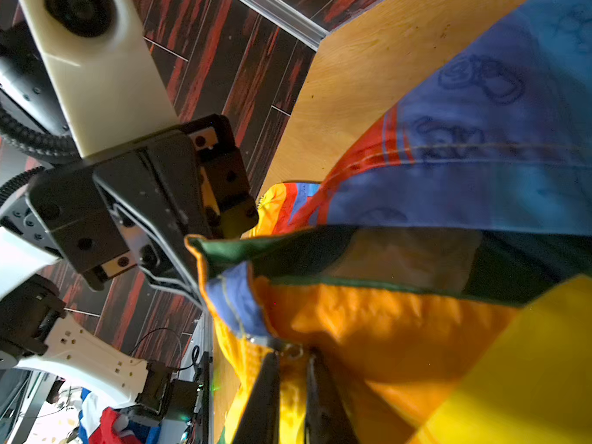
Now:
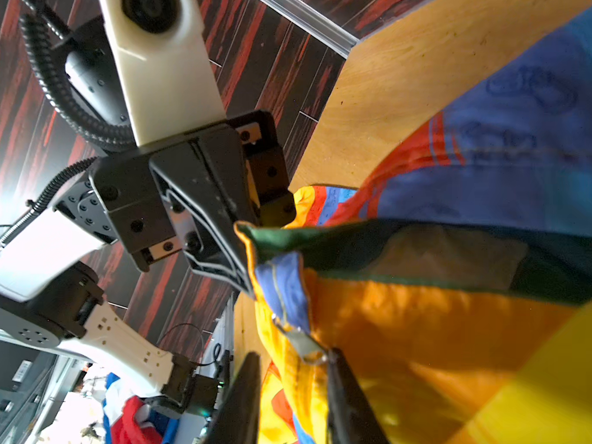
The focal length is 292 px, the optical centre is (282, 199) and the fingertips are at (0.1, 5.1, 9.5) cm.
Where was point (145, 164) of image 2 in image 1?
[88, 178]
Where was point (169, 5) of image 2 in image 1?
[101, 6]
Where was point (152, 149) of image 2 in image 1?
[96, 161]
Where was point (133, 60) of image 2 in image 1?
[66, 66]
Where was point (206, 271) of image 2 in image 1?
[163, 286]
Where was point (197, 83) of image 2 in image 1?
[142, 89]
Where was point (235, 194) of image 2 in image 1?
[186, 206]
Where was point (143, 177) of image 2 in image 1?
[88, 191]
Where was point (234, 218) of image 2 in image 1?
[185, 231]
